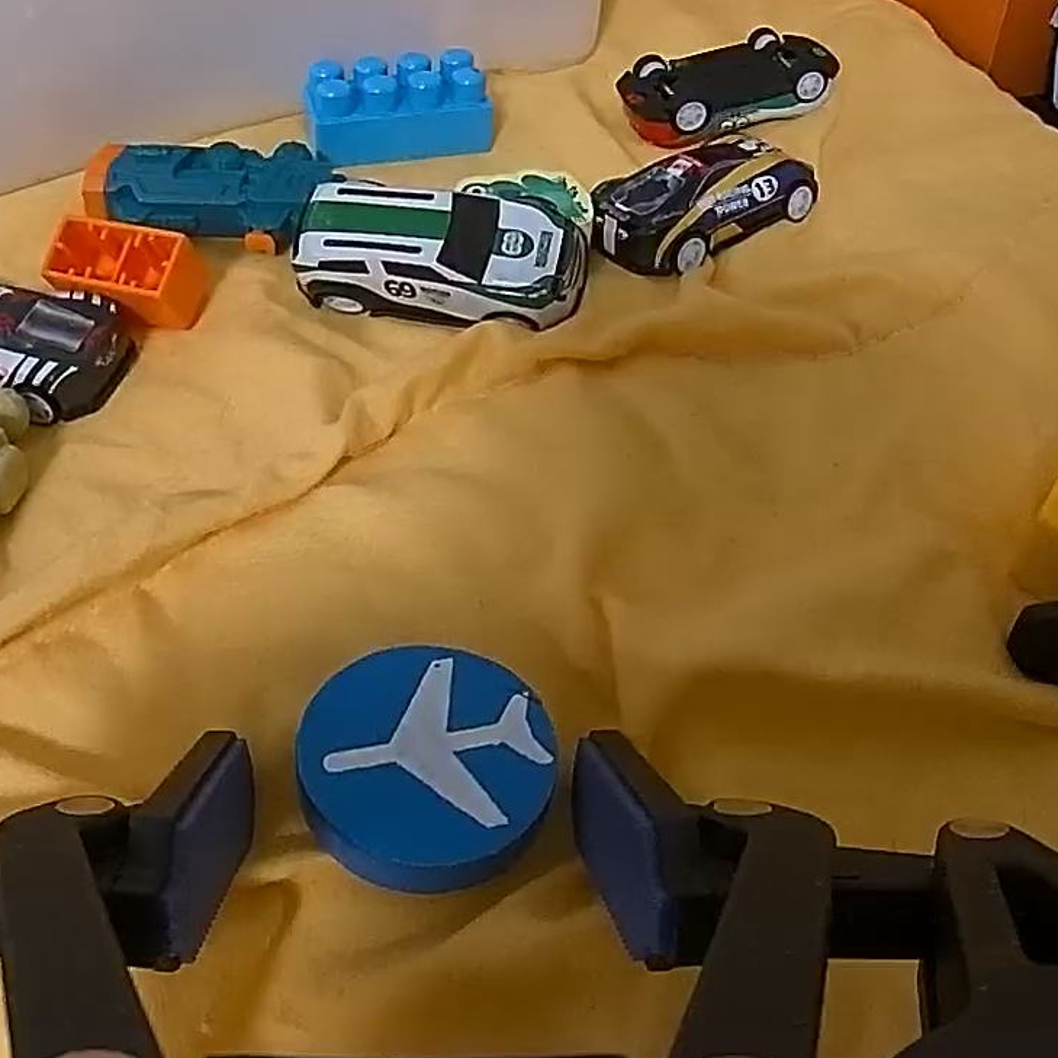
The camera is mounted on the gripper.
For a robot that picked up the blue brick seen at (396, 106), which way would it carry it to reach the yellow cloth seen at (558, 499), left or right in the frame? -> right
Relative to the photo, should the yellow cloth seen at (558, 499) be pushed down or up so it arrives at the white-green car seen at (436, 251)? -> up
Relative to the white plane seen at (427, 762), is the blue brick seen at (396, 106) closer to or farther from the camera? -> farther
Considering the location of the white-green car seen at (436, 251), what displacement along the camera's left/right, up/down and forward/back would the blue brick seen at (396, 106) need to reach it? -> right 0.9 centimeters, then down 5.3 centimeters, then back 5.4 centimeters
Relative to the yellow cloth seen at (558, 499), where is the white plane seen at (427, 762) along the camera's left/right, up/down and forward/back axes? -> left 2.3 centimeters, then down 3.7 centimeters, then back 3.6 centimeters
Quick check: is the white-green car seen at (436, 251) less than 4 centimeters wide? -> yes
